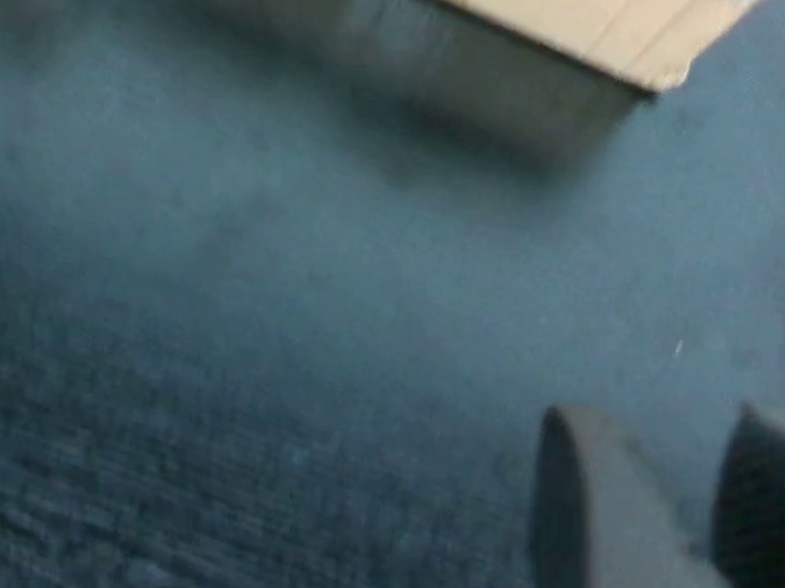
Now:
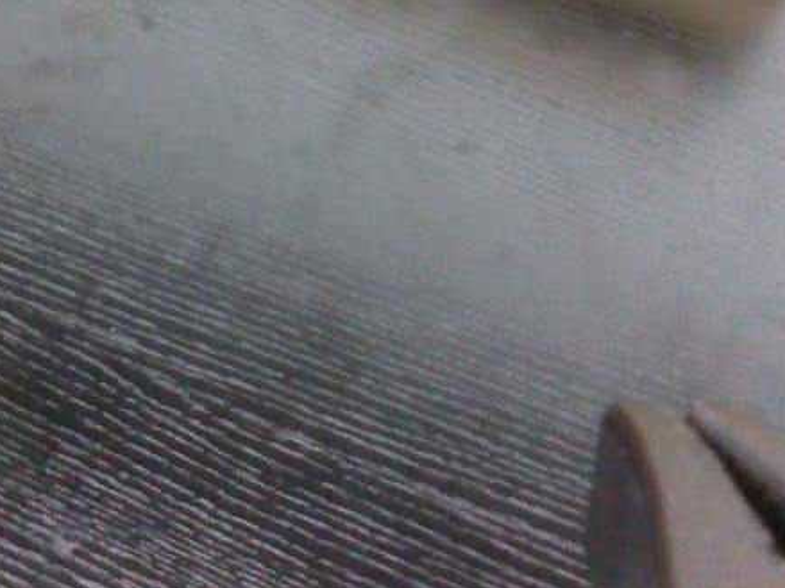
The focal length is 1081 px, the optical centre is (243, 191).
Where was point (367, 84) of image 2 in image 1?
[225, 218]
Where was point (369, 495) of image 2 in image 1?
out of view
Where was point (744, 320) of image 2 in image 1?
hidden
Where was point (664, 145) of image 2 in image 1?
[497, 279]
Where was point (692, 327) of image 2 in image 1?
[521, 454]
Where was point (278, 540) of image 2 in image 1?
out of view
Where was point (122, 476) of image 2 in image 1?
out of view
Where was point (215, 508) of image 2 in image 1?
out of view
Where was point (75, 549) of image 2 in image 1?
out of view
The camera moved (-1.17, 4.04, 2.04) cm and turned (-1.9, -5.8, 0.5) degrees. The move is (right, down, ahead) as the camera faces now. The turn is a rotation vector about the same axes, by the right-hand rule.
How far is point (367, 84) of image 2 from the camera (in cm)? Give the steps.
In image 1: (225, 218)
Lens distortion: small
Without the rotation = (225, 218) rotated by (1.9, 5.8, -0.5) degrees = (335, 182)
Shift in y = 182 - 84 = 98 px
Pixels from centre = 182 - 191 = -9 px
Depth = (focal length * move down - pixels from centre * move ahead) / shift = (1081 * 4.04 - (-9) * 2.04) / 98 = (4367.24 - (-18.36)) / 98 = 4385.6 / 98 = 44.8 cm
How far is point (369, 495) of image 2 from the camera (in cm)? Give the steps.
In image 1: out of view, so can't triangulate
Depth: about 39.2 cm
